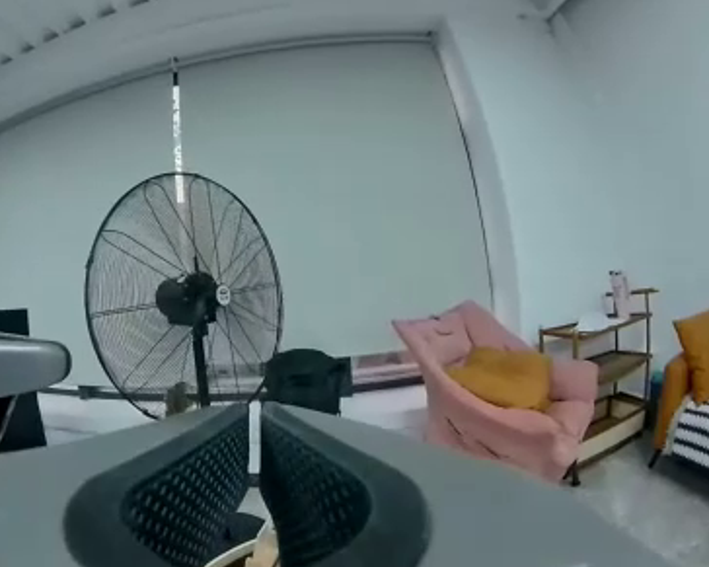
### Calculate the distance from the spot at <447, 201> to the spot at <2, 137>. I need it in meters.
3.32m

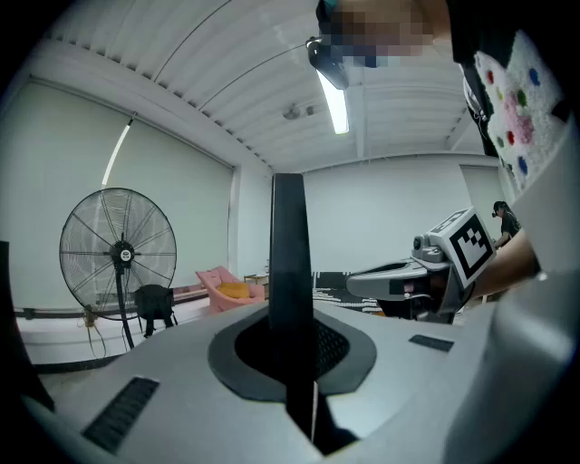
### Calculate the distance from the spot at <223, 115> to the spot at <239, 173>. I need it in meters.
0.97m

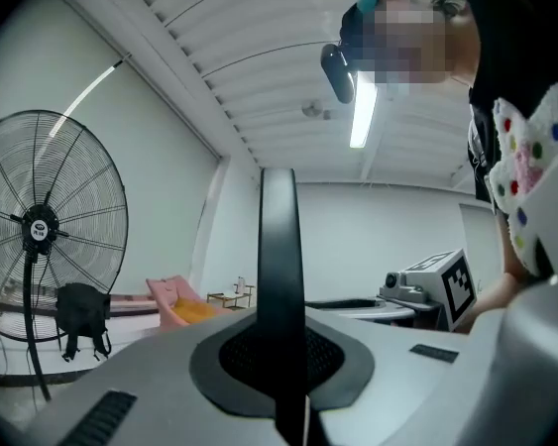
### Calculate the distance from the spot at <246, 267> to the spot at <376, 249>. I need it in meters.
2.21m

